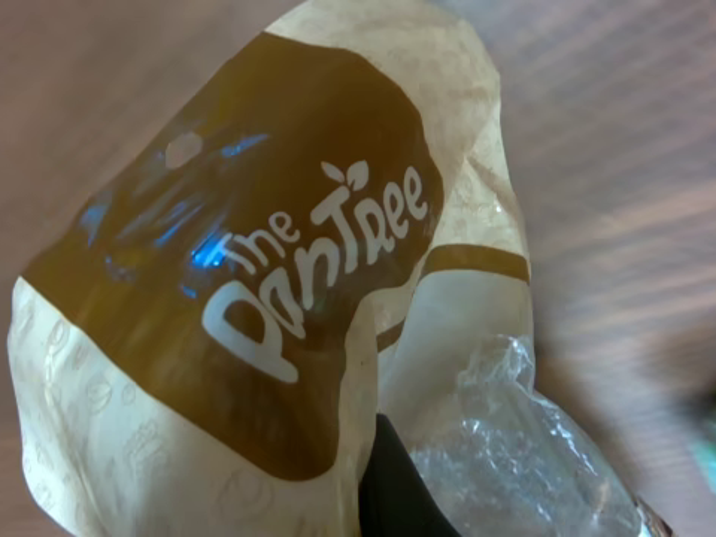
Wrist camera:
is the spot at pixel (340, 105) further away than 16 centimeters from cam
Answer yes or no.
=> no
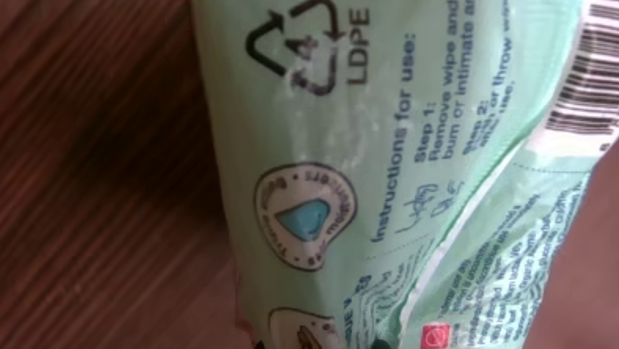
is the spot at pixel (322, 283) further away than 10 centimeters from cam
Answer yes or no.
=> no
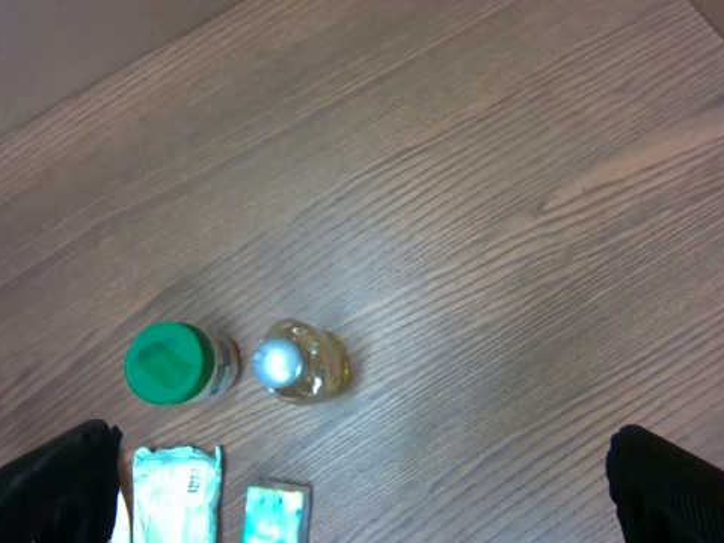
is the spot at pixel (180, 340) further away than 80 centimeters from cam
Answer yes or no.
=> no
